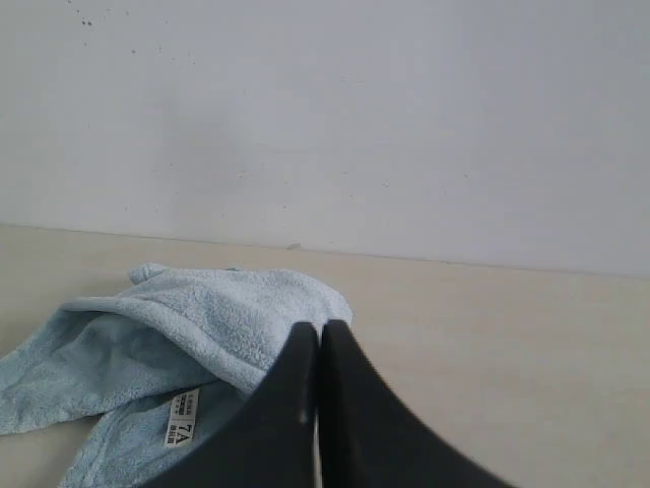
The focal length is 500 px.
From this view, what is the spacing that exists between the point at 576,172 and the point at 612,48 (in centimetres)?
14.3

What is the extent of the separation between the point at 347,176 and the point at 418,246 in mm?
140

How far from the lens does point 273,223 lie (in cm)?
74.8

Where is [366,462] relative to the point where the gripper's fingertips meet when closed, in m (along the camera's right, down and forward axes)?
(0.006, -0.002, -0.056)

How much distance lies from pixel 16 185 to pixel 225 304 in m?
0.591

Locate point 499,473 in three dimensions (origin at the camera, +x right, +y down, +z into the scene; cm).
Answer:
(12.7, 18.0, 36.5)

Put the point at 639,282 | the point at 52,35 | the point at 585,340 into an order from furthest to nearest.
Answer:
the point at 52,35
the point at 639,282
the point at 585,340

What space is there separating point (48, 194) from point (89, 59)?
0.249 m

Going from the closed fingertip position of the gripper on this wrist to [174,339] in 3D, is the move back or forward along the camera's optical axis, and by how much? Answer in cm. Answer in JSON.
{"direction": "forward", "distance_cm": 30.8}

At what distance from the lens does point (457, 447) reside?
0.388 meters

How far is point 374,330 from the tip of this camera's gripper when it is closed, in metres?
0.431

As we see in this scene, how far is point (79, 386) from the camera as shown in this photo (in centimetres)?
45.2

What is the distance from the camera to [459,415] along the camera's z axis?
0.419 meters

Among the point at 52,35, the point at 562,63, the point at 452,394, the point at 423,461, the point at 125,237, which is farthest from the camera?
the point at 125,237

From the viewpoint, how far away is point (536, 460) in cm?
37.5

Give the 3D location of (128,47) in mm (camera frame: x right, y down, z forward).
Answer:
(-270, -244, 700)

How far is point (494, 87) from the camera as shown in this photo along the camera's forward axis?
602 millimetres

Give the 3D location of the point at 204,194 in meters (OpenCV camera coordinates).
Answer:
(-0.179, -0.044, 0.758)

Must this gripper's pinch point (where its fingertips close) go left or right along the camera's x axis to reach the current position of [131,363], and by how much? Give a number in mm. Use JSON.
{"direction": "left", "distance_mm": 172}

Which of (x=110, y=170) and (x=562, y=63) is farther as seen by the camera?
(x=110, y=170)

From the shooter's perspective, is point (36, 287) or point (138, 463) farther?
point (36, 287)

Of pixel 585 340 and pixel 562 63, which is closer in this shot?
pixel 585 340

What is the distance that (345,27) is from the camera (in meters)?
0.619

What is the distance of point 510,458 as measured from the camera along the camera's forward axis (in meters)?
0.378

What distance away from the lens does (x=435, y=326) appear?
546 mm

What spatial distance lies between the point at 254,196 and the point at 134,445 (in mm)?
407

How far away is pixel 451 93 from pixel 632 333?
33.3 centimetres
